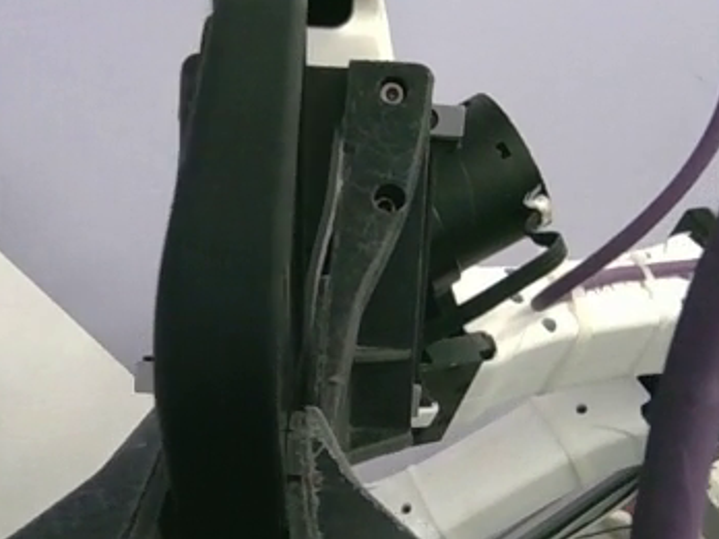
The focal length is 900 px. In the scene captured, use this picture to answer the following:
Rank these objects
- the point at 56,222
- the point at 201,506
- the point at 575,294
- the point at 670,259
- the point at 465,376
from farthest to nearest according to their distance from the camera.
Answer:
the point at 56,222 > the point at 670,259 > the point at 575,294 > the point at 465,376 > the point at 201,506

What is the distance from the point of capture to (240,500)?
0.277 feet

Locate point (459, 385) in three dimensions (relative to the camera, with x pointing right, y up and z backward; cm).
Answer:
(4.1, -4.9, -38.1)

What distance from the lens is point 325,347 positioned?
187mm

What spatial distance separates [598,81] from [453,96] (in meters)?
0.123

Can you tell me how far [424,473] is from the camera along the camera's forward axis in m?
0.543

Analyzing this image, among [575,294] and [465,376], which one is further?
[575,294]

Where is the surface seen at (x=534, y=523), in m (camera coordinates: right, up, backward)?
(0.104, -0.152, -0.539)

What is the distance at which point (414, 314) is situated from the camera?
24.2 cm

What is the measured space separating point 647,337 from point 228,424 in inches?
15.54

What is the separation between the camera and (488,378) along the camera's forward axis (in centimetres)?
39.7

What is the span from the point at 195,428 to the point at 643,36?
2.526ft

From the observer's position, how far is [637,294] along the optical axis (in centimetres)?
44.5

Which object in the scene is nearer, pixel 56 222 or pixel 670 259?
pixel 670 259

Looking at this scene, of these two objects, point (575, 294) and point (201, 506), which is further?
point (575, 294)

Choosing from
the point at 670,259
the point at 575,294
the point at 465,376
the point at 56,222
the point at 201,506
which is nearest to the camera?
the point at 201,506

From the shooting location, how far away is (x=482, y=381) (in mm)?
395

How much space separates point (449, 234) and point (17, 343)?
45.9 centimetres

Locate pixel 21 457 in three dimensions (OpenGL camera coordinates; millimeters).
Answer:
(-227, -126, -576)

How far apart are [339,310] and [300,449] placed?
82 mm

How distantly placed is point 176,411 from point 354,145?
15.3cm

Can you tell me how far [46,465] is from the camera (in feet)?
1.941

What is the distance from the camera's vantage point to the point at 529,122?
0.797 meters
